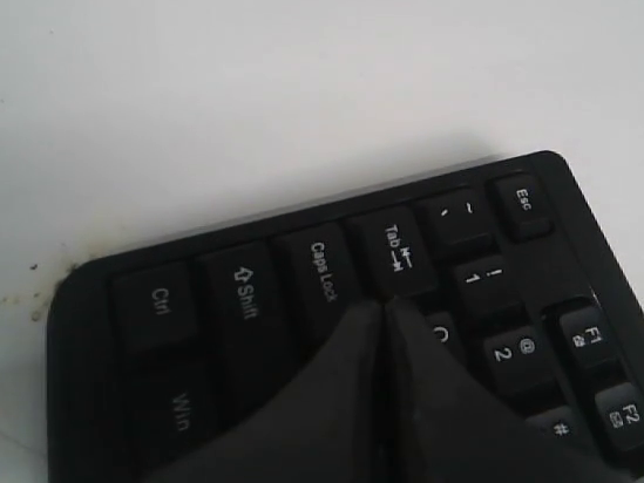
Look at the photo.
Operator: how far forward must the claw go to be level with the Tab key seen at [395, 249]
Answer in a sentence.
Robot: In the pointing direction, the distance still to close between the jaws and the Tab key seen at [395, 249] is 0.031 m.
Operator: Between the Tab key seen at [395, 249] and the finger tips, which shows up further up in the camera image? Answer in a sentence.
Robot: The Tab key seen at [395, 249] is further up in the camera image.
